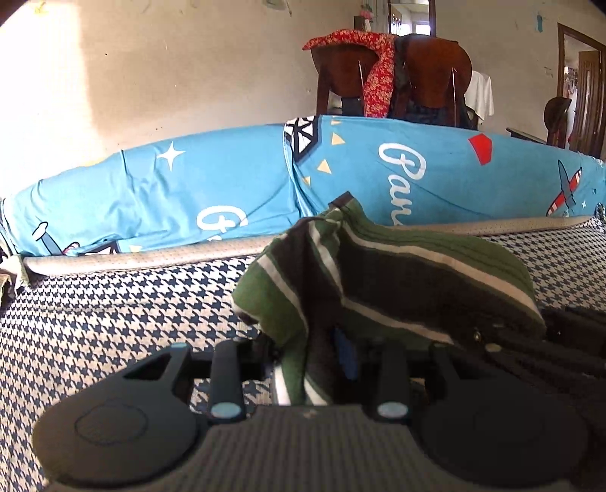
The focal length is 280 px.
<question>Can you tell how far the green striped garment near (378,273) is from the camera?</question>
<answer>17.1 centimeters or so.</answer>
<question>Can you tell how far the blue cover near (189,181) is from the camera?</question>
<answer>39.3 centimeters or so.</answer>
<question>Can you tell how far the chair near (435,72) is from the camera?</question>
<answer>87.9 centimeters or so.</answer>
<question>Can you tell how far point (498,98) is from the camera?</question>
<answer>223.9 centimeters or so.</answer>
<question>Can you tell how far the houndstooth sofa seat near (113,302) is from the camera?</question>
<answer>33.8 centimeters or so.</answer>
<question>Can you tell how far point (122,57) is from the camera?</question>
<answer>57.1 centimeters or so.</answer>
